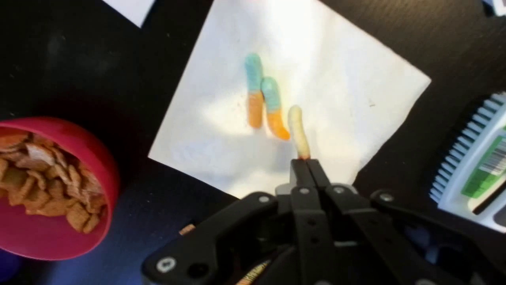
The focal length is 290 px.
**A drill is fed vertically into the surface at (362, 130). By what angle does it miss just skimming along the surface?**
90 degrees

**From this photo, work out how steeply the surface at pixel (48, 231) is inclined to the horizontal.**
70 degrees

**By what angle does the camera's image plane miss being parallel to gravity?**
64 degrees

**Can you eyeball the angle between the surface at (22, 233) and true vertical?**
20 degrees

